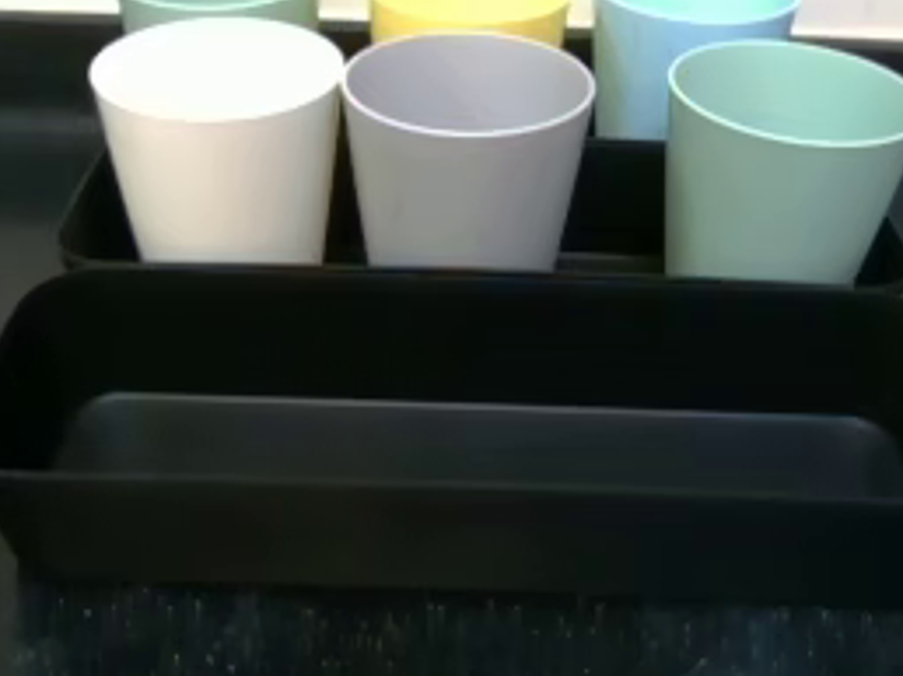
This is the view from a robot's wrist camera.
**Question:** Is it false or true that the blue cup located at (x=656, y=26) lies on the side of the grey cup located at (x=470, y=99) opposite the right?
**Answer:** False

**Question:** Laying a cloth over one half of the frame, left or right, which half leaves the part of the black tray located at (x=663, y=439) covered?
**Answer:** Right

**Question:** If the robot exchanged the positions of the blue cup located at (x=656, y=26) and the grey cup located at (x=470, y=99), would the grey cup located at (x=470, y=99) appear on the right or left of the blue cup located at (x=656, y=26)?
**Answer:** Right

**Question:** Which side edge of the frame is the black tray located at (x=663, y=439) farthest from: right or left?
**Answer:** Left

